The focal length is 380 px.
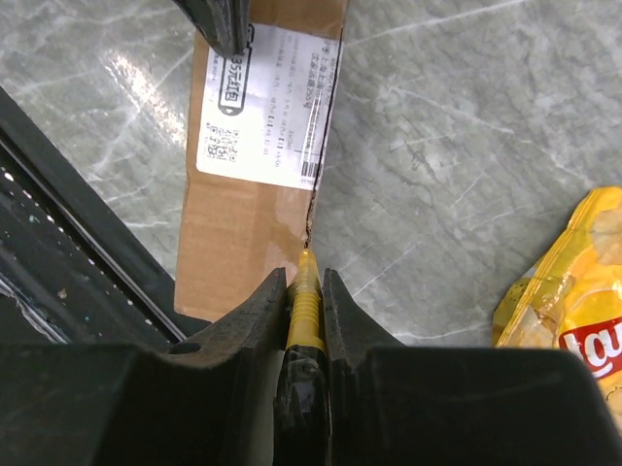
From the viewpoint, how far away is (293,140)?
196 millimetres

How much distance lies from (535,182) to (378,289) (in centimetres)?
14.0

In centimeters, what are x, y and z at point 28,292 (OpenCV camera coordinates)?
(-21.9, 4.7, 28.6)

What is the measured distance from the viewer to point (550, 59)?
260mm

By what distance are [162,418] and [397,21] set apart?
0.899 ft

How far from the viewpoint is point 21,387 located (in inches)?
1.26

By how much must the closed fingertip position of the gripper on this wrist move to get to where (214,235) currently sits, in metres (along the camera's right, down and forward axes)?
(-0.050, -0.016, 0.055)

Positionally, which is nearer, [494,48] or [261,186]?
[261,186]

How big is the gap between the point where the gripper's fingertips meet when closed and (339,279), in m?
0.02

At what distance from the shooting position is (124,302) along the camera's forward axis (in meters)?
0.29

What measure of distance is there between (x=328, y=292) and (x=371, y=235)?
0.17 meters

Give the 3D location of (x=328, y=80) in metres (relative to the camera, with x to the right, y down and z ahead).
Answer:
(0.005, -0.075, 0.189)

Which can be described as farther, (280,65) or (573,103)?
(573,103)

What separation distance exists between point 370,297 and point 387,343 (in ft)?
0.73

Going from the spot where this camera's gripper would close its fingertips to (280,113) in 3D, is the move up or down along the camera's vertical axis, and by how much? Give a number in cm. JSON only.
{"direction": "up", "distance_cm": 7.8}

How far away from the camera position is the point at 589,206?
0.873ft

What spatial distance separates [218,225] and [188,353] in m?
0.14

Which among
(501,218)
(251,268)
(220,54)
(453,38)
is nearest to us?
(220,54)

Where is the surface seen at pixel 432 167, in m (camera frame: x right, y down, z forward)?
(0.082, -0.045, 0.275)

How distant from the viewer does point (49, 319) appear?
0.29 meters

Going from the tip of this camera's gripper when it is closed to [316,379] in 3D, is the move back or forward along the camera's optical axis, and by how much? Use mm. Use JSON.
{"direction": "back", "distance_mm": 66}

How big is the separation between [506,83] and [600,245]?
0.413ft

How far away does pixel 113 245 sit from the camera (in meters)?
0.29

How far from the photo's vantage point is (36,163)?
0.887ft

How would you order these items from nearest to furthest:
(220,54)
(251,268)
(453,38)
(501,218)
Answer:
(220,54), (251,268), (453,38), (501,218)

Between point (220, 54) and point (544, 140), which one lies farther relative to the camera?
point (544, 140)

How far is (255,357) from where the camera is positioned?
7.0 centimetres
